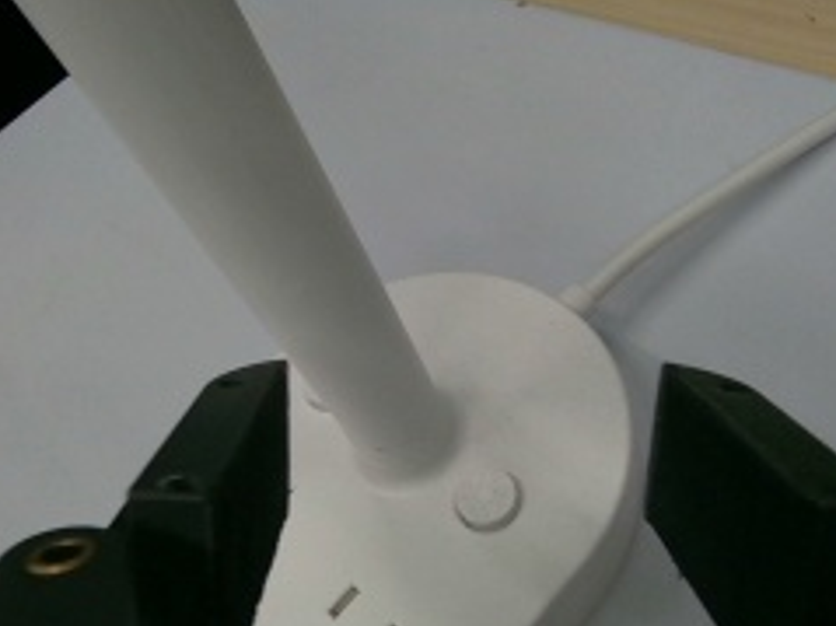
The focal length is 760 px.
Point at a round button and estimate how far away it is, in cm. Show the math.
Location: (487, 501)
Endpoints: (464, 523), (511, 476)
Size in the image = √((511 − 464)² + (523 − 476)²) = 66 px
True size ≈ 1.4 cm
Distance = focal length × true size ÷ size in the image = 760 × 1.4 ÷ 66 = 16.1 cm
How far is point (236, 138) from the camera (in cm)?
9.9
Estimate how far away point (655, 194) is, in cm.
23.6
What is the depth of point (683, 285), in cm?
21.6
